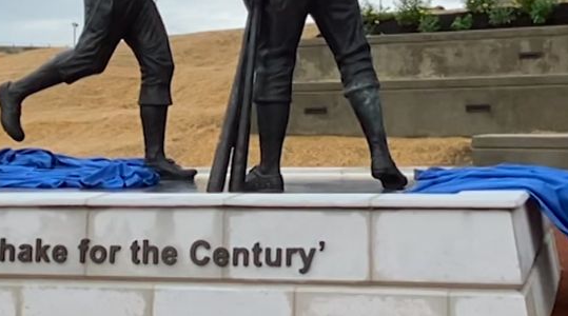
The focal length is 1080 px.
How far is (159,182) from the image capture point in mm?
7104

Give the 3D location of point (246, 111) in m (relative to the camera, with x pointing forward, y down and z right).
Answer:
(6.16, -0.27, -0.21)

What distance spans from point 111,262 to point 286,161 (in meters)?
9.44

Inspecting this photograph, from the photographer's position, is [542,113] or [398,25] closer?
[542,113]

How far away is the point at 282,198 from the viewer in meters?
5.12

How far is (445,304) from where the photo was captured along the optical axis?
485 cm

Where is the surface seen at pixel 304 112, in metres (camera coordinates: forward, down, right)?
(15.94, -0.68, 0.30)

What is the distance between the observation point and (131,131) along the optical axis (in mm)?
20985

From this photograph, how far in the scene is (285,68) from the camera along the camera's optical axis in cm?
618

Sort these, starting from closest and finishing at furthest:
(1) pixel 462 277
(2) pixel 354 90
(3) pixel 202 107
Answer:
1. (1) pixel 462 277
2. (2) pixel 354 90
3. (3) pixel 202 107

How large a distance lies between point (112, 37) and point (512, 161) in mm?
6868

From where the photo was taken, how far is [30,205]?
5.39m

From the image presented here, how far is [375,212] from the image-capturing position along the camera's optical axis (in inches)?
195

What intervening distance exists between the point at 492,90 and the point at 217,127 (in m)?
6.54

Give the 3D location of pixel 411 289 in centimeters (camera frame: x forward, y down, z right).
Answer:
(490, 59, 57)

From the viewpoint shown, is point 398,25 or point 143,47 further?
point 398,25

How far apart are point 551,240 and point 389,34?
10.1 metres

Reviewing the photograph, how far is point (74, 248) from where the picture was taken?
210 inches

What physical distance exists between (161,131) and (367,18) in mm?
10207

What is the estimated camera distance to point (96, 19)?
22.7ft

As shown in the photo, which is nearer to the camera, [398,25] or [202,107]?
[398,25]

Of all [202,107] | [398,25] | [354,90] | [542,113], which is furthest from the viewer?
[202,107]

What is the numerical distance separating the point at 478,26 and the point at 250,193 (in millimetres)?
10973
